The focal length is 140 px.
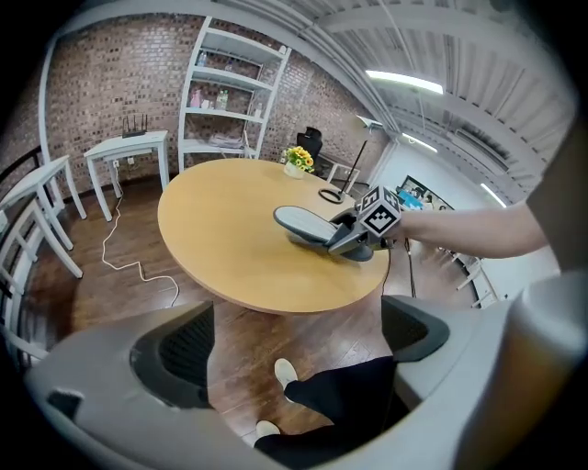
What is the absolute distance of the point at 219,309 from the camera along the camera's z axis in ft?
2.62

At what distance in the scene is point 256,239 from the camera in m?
0.36

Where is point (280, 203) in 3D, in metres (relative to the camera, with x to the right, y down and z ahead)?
(-0.061, -0.121, 0.542)

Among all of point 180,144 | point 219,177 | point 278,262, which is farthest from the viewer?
point 180,144

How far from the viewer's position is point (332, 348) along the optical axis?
82.8 cm

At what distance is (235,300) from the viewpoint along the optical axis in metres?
0.23

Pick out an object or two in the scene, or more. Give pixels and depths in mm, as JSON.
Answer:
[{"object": "slipper", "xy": [302, 221], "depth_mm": 358}]

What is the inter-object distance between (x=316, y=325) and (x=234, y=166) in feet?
3.98

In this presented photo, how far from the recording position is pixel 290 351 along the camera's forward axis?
2.460 ft

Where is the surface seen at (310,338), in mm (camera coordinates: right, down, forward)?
(101, 755, 853)

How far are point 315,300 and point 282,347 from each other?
2.547ft

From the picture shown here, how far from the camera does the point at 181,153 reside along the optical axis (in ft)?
3.69

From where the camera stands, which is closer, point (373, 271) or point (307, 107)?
point (373, 271)

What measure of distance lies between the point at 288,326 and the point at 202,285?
0.86 meters

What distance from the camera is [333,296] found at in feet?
0.99

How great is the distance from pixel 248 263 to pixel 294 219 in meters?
0.16

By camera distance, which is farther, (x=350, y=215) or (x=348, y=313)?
(x=348, y=313)

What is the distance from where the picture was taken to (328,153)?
333.5 cm
